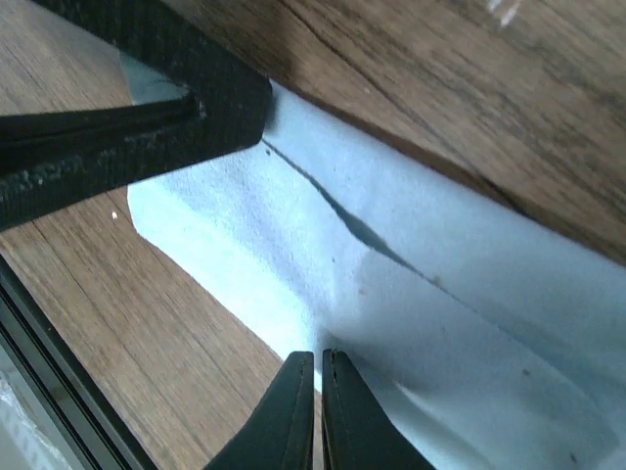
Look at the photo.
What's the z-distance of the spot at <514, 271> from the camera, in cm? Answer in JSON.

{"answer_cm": 6.7}

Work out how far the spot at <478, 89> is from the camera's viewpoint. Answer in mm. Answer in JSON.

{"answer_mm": 66}

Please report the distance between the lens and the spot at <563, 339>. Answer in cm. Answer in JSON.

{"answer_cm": 6.5}

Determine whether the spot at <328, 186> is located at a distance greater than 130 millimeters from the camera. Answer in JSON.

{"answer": false}

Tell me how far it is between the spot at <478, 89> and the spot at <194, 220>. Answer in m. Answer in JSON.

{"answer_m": 0.078}

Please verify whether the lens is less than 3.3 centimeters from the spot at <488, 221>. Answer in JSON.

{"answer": false}

